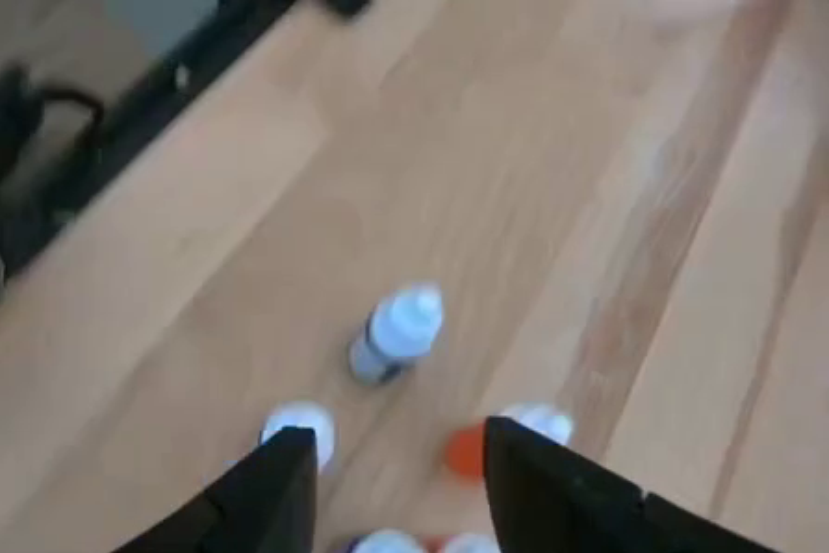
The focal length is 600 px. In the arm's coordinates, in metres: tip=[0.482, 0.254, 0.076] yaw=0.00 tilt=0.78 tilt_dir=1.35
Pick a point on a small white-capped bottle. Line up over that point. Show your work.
Small white-capped bottle: pixel (405, 323)
Where the gripper would land: (326, 495)
Gap right in the picture ≈ 0.012 m
Gap up in the picture ≈ 0.038 m
Picture right, in the arm's axes = (cos(yaw), sin(yaw)) = (cos(0.00), sin(0.00)) = (1.000, 0.000)
Picture up, in the arm's axes = (-sin(yaw), cos(yaw)) = (0.000, 1.000)
Move = gap right × picture right + gap up × picture up = 0.012 × (1.000, 0.000) + 0.038 × (0.000, 1.000) = (0.012, 0.038) m
Goal = tip + move = (0.482, 0.254) + (0.012, 0.038) = (0.494, 0.292) m
Length of the move = √(0.012² + 0.038²) = 0.040 m
Lined up before moving (within 0.02 m)? 0.040 ≥ 0.02, so no
